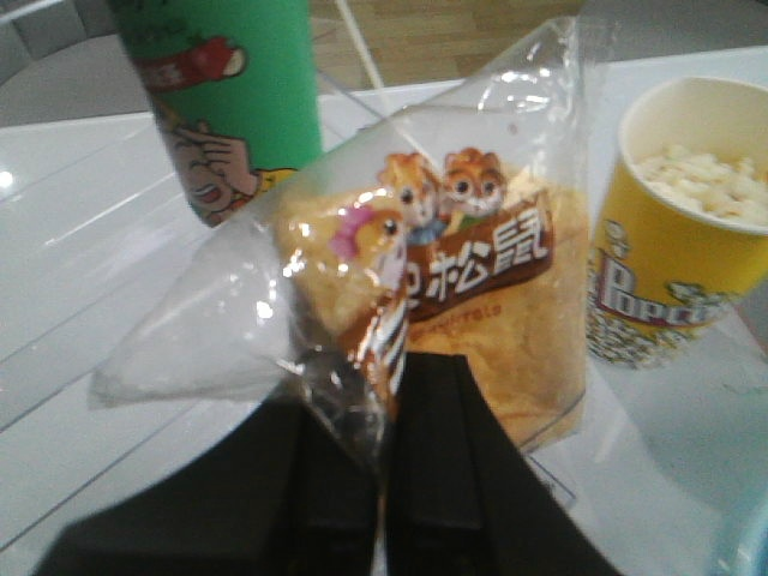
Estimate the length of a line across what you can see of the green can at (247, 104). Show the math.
Real span: about 6.0 cm
Edges: (154, 114), (315, 97)
Span in the image = sqrt((315 - 154)^2 + (114 - 97)^2) = 162 px
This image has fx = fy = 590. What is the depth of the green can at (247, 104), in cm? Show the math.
Distance = focal length * real span / span in the image = 590 * 6.0 / 162 = 21.9 cm
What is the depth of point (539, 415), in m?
0.14
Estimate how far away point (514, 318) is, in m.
0.13
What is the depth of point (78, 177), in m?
0.57
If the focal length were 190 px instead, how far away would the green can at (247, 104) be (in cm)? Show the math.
Distance = focal length * real span / span in the image = 190 * 6.0 / 162 = 7.0 cm
